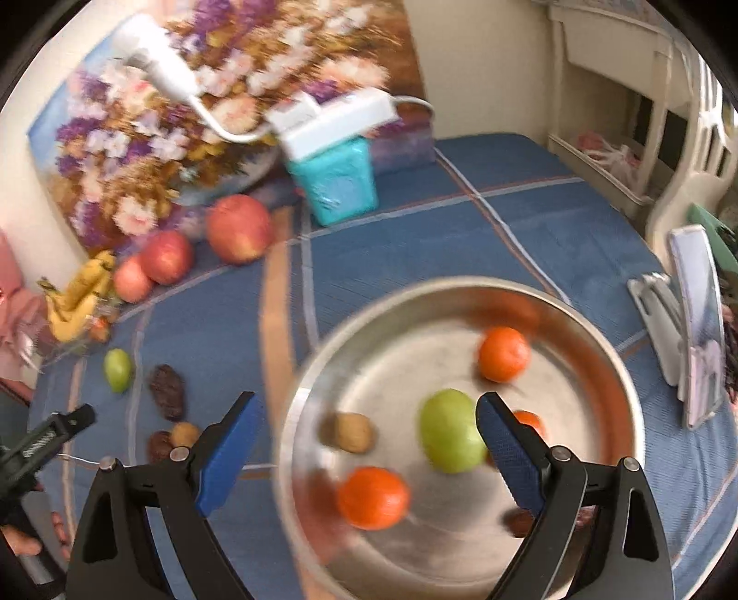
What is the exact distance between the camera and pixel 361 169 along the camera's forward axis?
25.8 cm

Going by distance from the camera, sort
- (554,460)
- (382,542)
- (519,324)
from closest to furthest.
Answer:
1. (554,460)
2. (382,542)
3. (519,324)

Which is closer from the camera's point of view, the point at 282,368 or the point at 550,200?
the point at 282,368

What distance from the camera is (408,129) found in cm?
29.9

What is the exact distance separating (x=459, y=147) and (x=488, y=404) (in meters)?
0.401

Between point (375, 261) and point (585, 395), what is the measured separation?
0.671ft

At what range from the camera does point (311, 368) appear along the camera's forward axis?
0.178m

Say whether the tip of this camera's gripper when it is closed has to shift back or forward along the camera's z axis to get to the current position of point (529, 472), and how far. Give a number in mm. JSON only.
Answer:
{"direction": "back", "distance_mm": 67}

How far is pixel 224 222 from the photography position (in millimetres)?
255

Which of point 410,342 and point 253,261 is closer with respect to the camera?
point 410,342

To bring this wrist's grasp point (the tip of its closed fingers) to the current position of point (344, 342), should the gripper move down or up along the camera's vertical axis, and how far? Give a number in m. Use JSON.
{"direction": "up", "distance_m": 0.020}

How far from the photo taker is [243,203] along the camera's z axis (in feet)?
0.863

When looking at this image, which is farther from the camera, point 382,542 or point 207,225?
point 207,225

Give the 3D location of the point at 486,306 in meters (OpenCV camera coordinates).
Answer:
(0.085, -0.008, 0.190)

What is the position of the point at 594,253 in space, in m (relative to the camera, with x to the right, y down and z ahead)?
(0.228, -0.064, 0.212)

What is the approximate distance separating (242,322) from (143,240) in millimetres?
273

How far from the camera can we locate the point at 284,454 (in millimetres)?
150

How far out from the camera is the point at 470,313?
195mm

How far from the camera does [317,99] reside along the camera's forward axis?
0.835 feet

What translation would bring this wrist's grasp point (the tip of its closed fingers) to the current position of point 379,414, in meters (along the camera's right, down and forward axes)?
(0.007, 0.029, 0.054)

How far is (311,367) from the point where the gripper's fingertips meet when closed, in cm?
6.2

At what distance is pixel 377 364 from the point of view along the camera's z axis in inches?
7.80

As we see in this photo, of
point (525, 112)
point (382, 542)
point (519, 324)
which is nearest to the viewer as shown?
point (382, 542)

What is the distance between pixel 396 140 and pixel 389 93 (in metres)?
0.065

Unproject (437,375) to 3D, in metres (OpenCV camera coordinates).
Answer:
(0.048, 0.040, 0.191)

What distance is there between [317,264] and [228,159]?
0.197m

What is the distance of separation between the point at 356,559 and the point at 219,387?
17.4 cm
